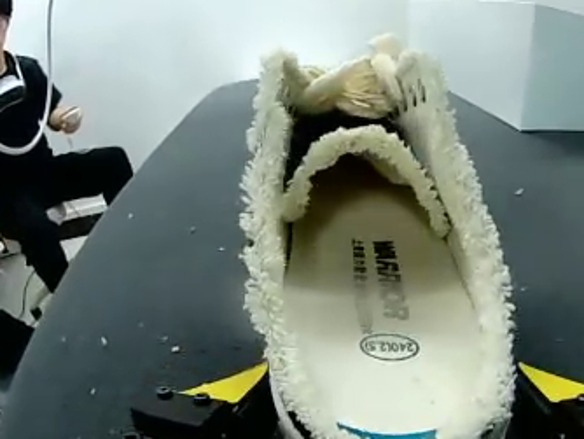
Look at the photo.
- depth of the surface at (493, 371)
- ~7.3 centimeters
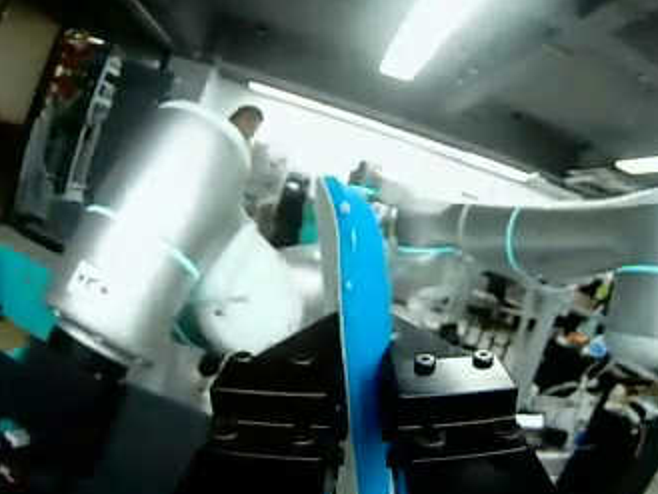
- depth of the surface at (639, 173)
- ~345.8 centimeters
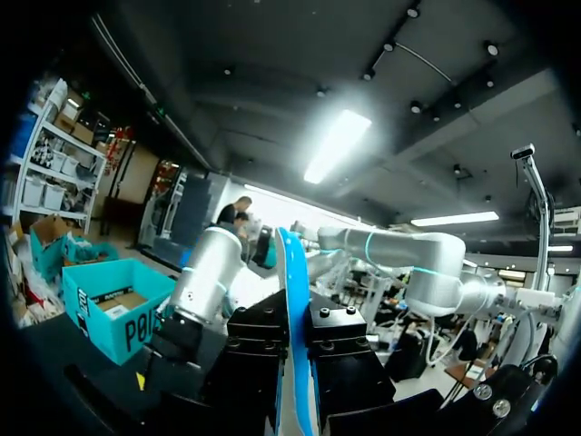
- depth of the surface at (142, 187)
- ~317.7 centimeters
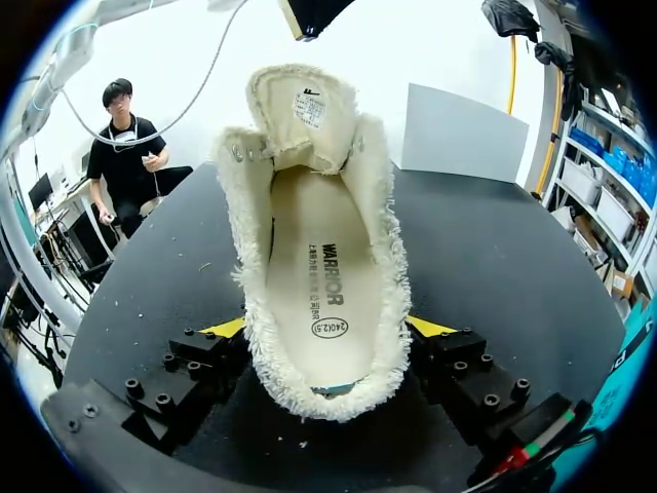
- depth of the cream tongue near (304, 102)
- ~12.8 centimeters
